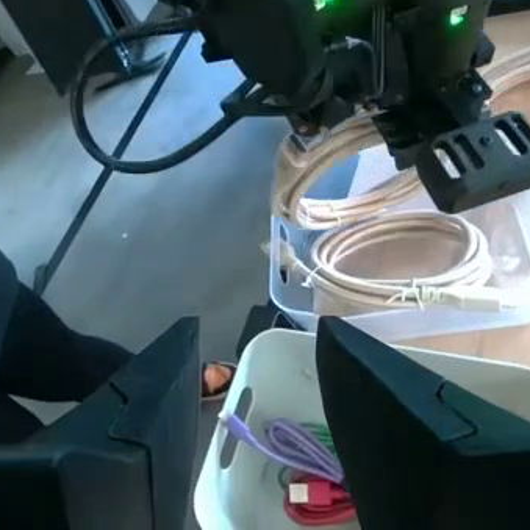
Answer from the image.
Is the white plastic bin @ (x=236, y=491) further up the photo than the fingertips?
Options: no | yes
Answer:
no
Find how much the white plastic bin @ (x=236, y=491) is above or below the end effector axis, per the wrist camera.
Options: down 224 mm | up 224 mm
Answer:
down 224 mm
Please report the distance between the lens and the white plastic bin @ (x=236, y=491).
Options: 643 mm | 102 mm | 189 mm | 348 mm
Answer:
348 mm
